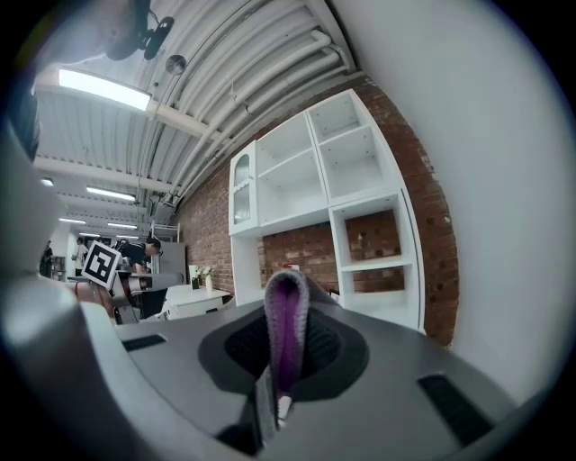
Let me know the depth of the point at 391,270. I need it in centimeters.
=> approximately 62.1 centimeters
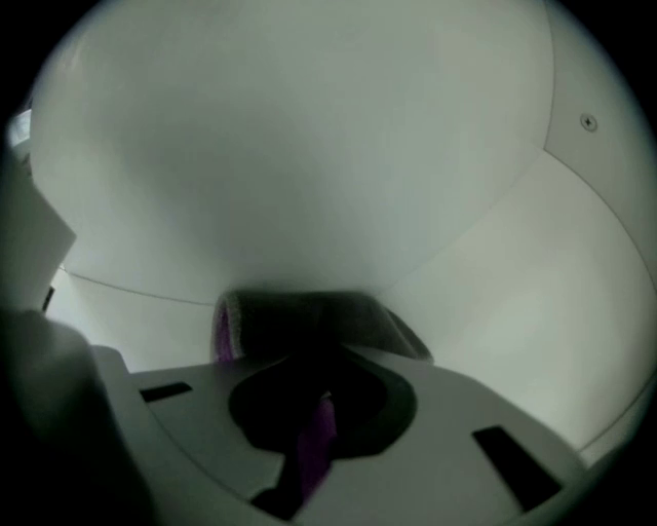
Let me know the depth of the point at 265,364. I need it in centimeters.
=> approximately 6.7 centimeters
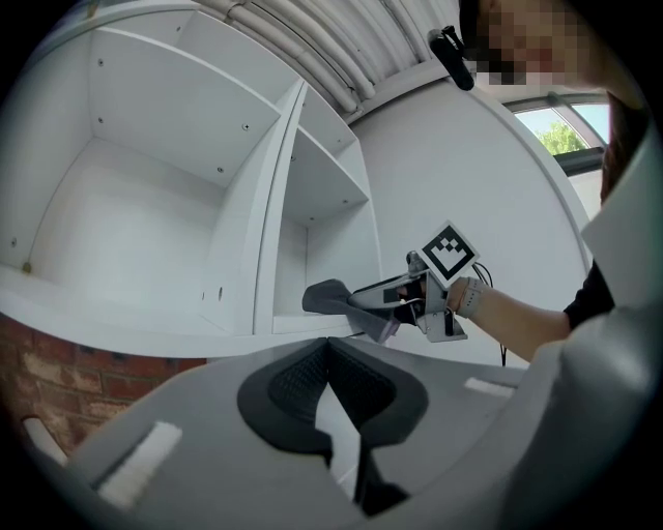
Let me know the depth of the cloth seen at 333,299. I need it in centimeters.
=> approximately 25.4 centimeters
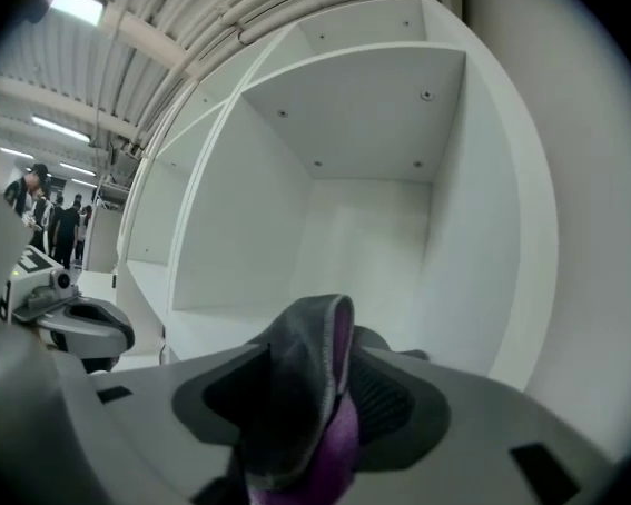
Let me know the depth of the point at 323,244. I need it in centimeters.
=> approximately 35.4 centimeters
